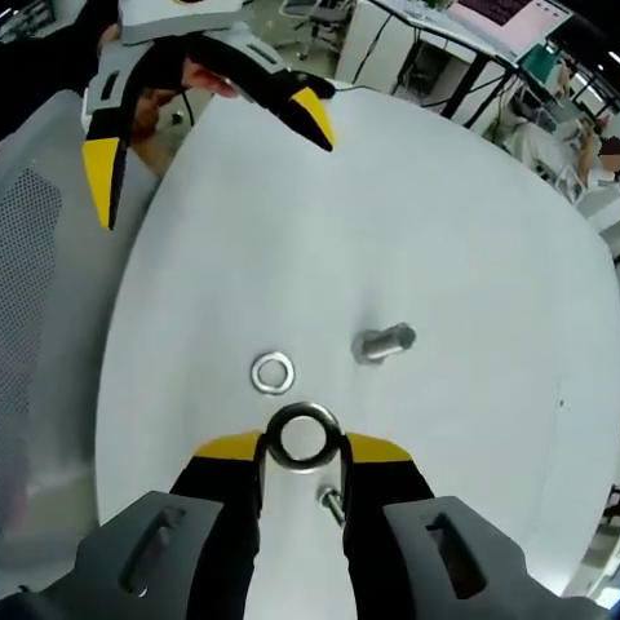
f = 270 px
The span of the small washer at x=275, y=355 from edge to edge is 0.034 meters.
